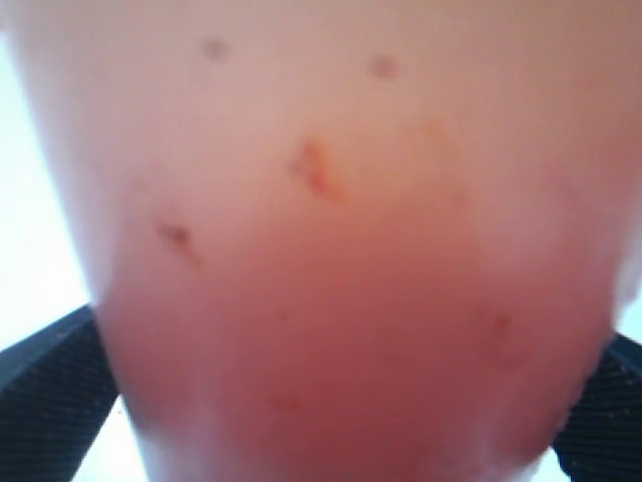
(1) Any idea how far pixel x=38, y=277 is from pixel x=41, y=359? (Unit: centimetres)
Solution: 13.4 cm.
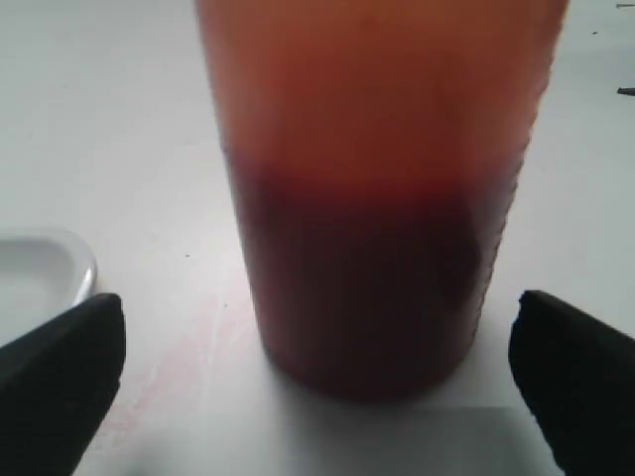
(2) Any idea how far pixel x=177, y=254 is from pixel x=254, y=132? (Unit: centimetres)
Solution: 10.7 cm.
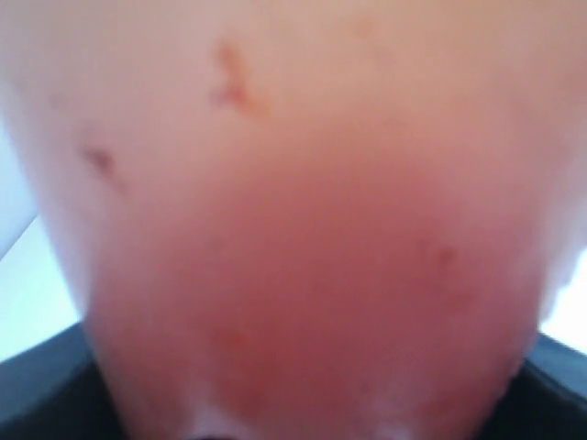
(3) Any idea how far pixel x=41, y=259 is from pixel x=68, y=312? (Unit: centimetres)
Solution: 6.4 cm.
